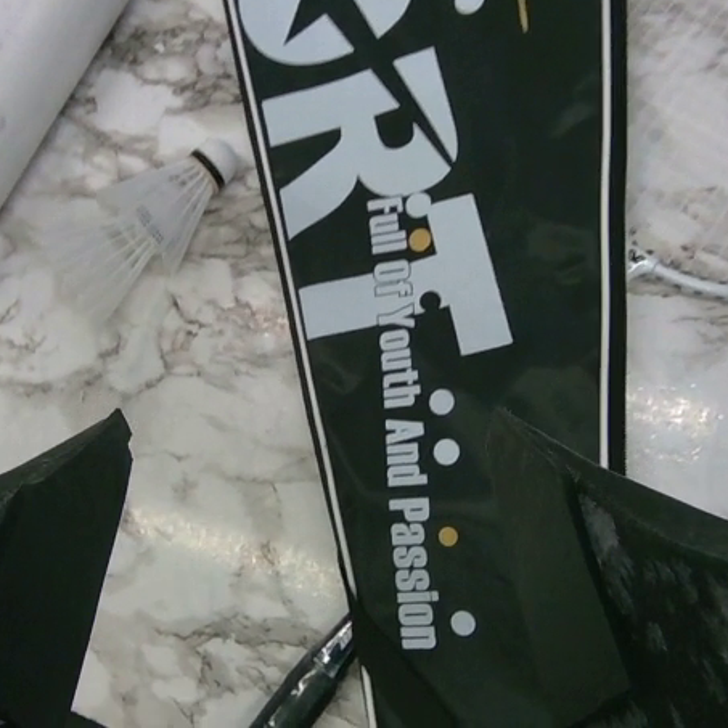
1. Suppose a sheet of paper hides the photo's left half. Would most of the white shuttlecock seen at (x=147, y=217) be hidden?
yes
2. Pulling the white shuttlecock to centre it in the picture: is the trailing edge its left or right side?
left
